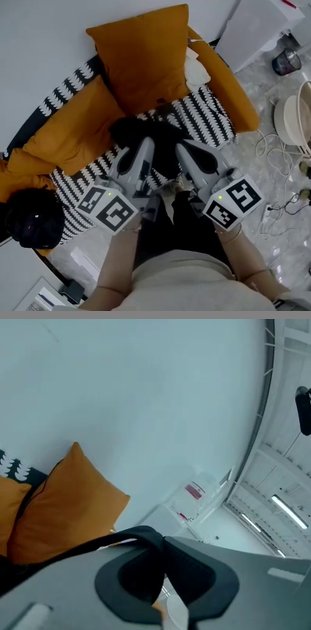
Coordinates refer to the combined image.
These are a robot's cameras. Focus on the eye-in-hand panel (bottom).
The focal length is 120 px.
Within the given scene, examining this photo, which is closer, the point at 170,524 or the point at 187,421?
the point at 187,421

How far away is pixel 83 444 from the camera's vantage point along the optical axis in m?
0.43

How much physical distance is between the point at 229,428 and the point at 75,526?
1.48 m

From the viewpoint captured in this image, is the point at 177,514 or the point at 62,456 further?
the point at 177,514

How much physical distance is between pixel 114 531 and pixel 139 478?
1.208 feet

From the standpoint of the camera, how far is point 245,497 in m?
3.71

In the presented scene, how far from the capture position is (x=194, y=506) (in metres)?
1.00

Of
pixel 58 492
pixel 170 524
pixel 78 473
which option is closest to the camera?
pixel 58 492

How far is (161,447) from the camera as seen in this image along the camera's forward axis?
71.0 cm

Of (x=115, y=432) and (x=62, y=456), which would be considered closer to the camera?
(x=62, y=456)

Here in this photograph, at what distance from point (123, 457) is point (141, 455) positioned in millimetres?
111

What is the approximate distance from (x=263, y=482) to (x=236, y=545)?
3.44 m

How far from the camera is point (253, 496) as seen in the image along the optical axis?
9.711 feet

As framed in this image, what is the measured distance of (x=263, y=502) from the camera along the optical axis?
2.72 m

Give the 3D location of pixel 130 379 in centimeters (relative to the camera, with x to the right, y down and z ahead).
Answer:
(-9.8, -37.0, 38.9)

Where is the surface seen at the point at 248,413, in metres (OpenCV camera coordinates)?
(1.175, -0.797, 1.184)

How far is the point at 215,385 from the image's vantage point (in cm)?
63.3

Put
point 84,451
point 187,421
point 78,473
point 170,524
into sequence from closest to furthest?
point 78,473
point 84,451
point 187,421
point 170,524

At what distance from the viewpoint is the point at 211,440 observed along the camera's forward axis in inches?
40.05

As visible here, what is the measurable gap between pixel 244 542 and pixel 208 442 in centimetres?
563.2

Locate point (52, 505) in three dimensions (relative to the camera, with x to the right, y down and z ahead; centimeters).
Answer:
(-34.5, 9.9, 31.9)

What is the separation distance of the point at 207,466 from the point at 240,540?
5177mm

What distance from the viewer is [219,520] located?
490.3 cm
